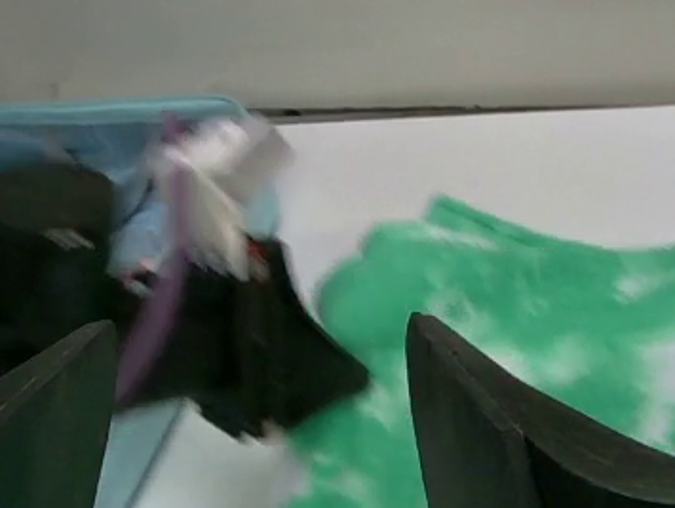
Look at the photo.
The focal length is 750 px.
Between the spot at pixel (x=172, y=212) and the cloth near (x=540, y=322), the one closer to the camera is the spot at pixel (x=172, y=212).
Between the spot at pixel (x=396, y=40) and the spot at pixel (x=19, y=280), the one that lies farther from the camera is the spot at pixel (x=396, y=40).
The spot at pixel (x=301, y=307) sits 0.382 meters from the camera.
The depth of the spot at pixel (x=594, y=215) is 0.581 meters.
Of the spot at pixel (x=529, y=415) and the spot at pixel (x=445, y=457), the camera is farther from the spot at pixel (x=445, y=457).
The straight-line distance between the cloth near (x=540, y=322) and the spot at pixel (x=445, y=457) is 0.350 meters.
